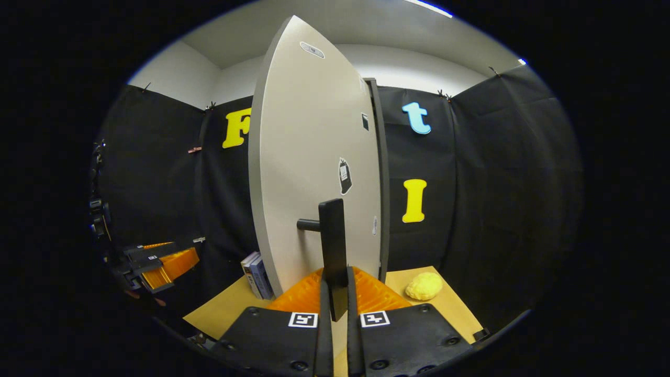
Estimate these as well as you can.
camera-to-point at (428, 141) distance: 89.9 cm
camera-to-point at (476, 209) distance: 82.3 cm
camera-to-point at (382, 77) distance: 90.0 cm
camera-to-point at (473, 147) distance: 81.5 cm
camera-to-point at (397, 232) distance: 97.7 cm
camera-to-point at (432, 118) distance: 87.9 cm
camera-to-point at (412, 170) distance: 92.6 cm
